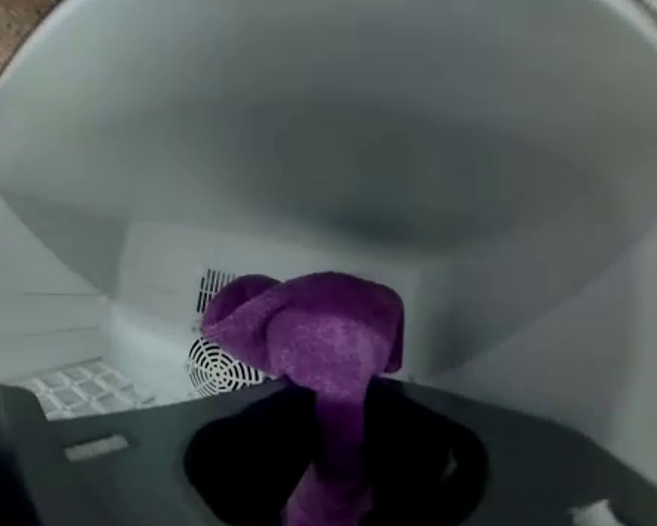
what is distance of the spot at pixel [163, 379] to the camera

Around 17.4 centimeters.

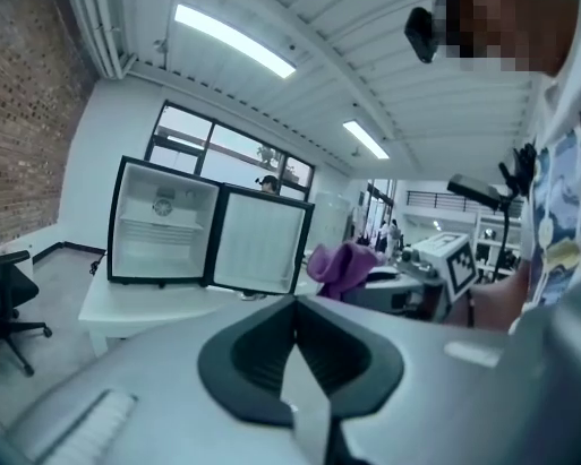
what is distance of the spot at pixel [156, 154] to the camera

Around 203.2 centimeters.

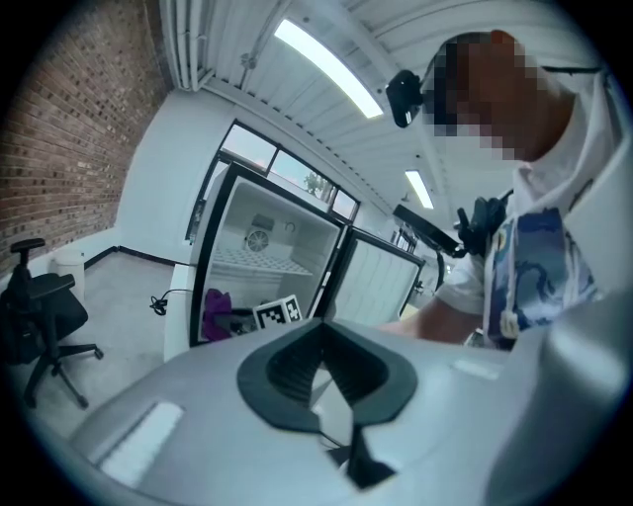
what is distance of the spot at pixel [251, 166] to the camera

Around 219.2 centimeters.

